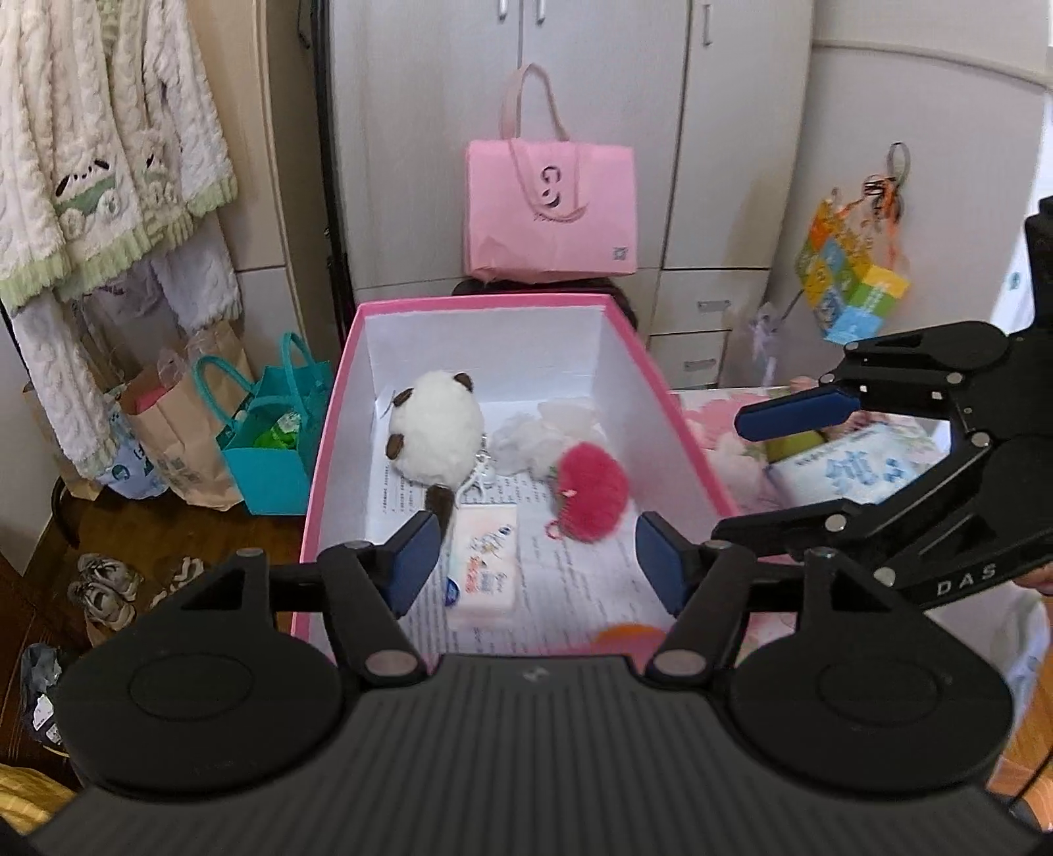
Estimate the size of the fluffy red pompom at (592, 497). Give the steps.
True size ≈ 6.5 cm
Endpoints: (592, 444), (592, 540)
Apparent size = 540 − 444 = 96 px
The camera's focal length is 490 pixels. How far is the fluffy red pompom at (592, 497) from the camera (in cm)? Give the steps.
Distance from the camera = focal length × true size / apparent size = 490 × 6.5 / 96 = 33.2 cm
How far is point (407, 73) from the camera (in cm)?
71.0
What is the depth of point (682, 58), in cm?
77.3
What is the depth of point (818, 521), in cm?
13.2
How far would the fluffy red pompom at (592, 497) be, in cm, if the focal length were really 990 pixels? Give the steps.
Distance from the camera = focal length × true size / apparent size = 990 × 6.5 / 96 = 67.0 cm
